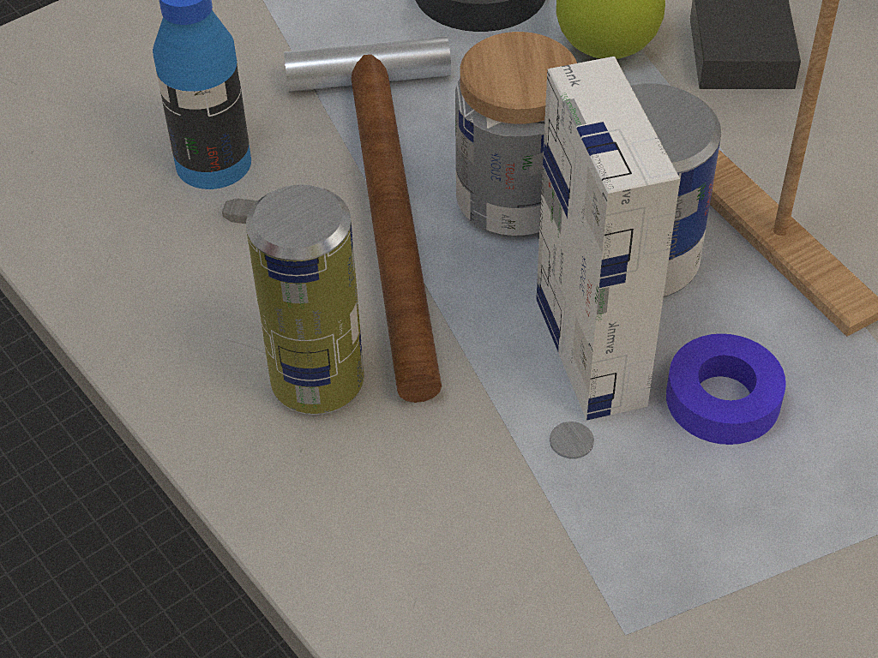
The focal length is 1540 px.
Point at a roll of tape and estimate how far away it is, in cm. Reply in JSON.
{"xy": [716, 411], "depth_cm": 83.2}
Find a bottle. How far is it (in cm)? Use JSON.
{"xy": [201, 95], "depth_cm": 92.0}
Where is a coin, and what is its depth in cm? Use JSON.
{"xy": [571, 439], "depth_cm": 84.2}
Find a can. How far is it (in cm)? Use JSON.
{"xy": [307, 297], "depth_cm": 78.0}
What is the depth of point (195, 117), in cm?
93.3
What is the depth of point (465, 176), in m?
0.93
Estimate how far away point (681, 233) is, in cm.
86.9
